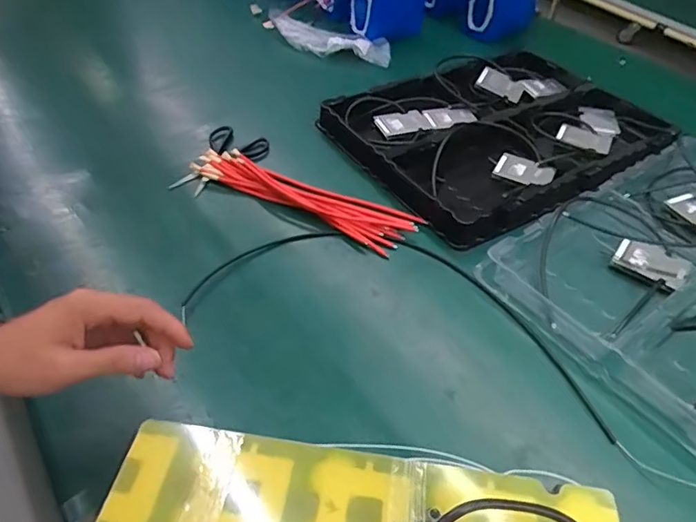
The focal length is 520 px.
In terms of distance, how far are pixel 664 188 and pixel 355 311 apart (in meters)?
0.491

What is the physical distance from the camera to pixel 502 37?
41.55 inches

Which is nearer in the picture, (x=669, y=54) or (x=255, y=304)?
(x=255, y=304)

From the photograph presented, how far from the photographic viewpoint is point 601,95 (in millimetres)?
871

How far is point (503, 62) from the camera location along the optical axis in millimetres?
920

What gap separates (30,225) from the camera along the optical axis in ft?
2.070

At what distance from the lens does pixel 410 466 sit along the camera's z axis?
0.302 metres

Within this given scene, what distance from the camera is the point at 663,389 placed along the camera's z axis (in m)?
0.500

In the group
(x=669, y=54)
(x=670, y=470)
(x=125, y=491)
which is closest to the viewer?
(x=125, y=491)

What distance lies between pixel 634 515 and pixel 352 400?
0.251 meters

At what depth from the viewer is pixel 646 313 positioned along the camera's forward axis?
21.47 inches

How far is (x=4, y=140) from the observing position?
2.559 ft

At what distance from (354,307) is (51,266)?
340 mm

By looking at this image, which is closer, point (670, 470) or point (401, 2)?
point (670, 470)

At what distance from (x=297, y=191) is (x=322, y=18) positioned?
0.478 m

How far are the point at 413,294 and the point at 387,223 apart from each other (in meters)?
0.108

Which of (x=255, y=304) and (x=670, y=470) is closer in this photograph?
(x=670, y=470)

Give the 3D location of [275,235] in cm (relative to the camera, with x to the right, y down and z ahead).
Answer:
(-8.8, -3.1, 63.6)

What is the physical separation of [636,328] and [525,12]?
0.776 metres

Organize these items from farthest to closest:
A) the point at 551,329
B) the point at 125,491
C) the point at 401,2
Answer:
1. the point at 401,2
2. the point at 551,329
3. the point at 125,491

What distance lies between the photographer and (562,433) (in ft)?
1.563

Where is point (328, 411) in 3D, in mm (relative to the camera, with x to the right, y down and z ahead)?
(-18, 140, 489)

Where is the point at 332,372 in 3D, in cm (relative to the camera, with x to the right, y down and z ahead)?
(-1.5, 11.0, 51.4)
